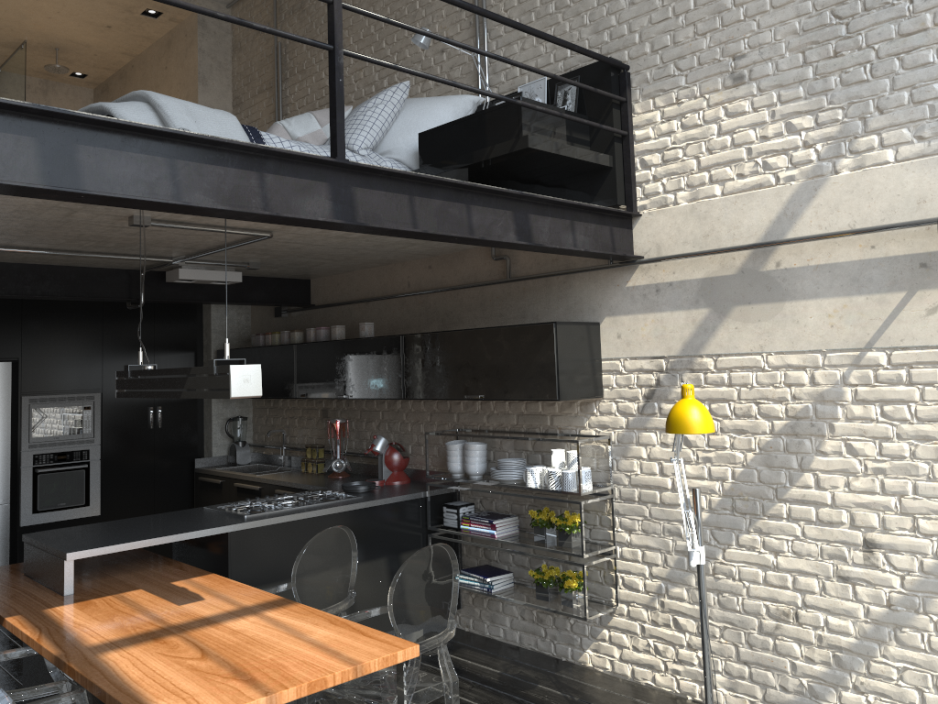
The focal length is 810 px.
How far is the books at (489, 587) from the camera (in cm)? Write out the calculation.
Edges: (459, 586), (512, 588)
Physical span ≈ 32.2 cm
Apparent span = √((512 - 459)² + (588 - 586)²) = 53 px
Depth = focal length · physical span / apparent span = 810 · 32.2 / 53 = 492.1 cm
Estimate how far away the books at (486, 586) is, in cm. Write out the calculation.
Edges: (459, 584), (511, 587)
Physical span ≈ 32.0 cm
Apparent span = √((511 - 459)² + (587 - 584)²) = 52 px
Depth = focal length · physical span / apparent span = 810 · 32.0 / 52 = 498.5 cm
